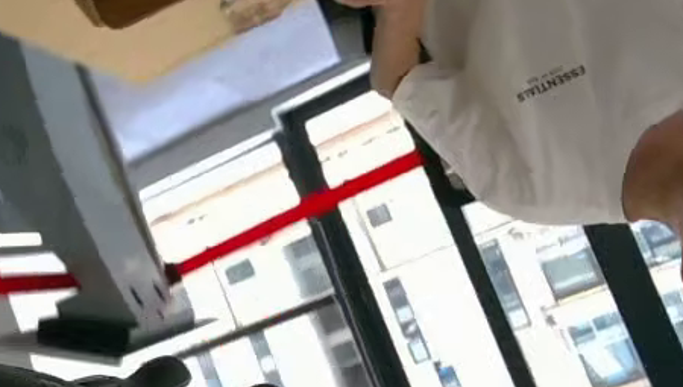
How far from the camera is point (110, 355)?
118.0 cm

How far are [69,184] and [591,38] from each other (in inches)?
40.06

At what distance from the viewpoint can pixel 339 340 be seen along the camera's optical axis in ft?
12.930

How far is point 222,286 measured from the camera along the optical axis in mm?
4160

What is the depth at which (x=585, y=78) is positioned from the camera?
2.721 ft

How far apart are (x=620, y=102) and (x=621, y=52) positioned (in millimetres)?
57

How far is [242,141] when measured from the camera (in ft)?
12.951

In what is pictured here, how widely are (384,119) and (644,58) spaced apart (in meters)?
3.385

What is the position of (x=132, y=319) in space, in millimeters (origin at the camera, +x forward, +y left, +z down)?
(1280, 427, 257)

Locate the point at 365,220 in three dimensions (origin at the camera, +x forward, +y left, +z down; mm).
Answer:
(3936, -127, 168)

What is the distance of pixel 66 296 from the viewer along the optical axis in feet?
4.281

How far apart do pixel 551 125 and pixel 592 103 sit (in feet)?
0.163

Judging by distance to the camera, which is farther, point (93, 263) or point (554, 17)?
point (93, 263)

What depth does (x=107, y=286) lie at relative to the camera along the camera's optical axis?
1.292 metres

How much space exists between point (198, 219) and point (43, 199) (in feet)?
9.636

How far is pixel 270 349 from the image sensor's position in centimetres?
403.7

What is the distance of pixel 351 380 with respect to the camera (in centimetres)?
390.7

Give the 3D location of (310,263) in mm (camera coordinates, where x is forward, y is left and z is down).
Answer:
(4063, 202, 438)

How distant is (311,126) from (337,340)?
1348mm
